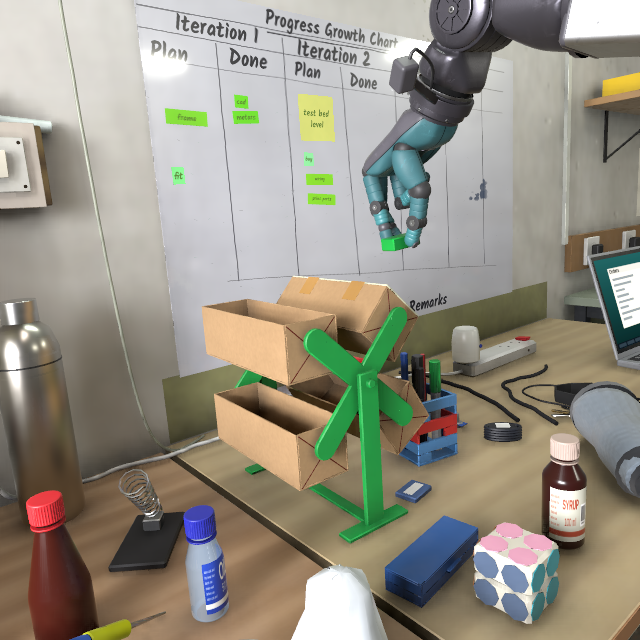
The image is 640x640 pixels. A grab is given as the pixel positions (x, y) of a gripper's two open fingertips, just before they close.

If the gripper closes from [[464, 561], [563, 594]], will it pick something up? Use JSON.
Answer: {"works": true}

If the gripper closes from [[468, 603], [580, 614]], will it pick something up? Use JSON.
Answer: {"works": false, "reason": "slips"}

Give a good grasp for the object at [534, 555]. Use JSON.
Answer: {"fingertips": [[466, 569], [568, 578]]}

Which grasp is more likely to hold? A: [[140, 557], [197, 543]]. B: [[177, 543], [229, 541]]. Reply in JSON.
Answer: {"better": "B", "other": "finger_hits_object"}

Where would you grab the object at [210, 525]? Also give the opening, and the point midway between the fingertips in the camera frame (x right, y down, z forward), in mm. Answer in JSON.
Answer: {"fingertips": [[174, 549], [229, 537]], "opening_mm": 48, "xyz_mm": [-105, 200, 485]}

